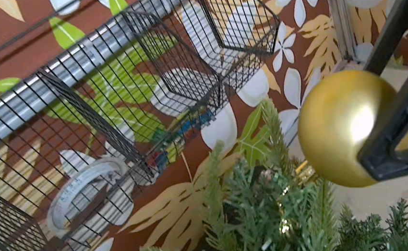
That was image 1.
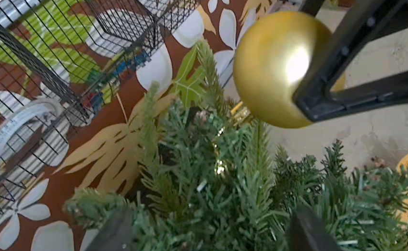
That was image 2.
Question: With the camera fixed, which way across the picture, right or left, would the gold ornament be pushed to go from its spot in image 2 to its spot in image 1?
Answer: Right

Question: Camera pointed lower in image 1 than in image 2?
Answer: No

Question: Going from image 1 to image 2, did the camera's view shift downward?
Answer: Yes

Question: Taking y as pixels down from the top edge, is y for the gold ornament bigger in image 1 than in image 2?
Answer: Yes

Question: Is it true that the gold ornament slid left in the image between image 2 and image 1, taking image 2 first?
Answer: No

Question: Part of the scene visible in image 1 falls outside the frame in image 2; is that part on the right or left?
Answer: Left

